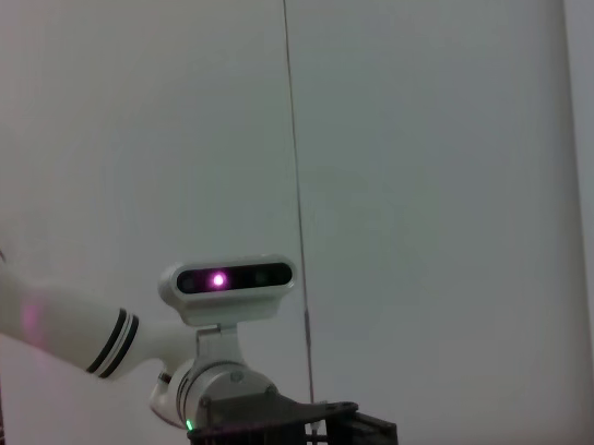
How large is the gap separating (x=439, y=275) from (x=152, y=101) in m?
0.419

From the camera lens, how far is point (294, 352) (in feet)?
2.739

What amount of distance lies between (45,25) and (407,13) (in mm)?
436

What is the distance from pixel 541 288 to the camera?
33.99 inches

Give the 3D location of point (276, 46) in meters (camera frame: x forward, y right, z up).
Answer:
(0.809, -0.025, 0.216)

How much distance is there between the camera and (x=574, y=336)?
87.1 centimetres

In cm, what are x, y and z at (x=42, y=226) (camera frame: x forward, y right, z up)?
(79.8, -30.3, -0.5)

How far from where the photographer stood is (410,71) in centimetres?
82.7

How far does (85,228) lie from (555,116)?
23.84 inches

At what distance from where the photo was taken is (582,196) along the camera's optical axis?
85.8 centimetres

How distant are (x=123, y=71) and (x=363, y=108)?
29.3 cm

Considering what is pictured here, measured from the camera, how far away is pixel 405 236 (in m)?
0.840

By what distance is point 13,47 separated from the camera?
78.9 cm

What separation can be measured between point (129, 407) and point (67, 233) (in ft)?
0.742

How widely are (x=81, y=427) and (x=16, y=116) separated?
15.07 inches

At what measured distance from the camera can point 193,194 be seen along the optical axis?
0.812 metres

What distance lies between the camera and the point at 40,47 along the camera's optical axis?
2.594 feet

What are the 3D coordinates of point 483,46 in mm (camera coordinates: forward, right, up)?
(834, 235, 222)
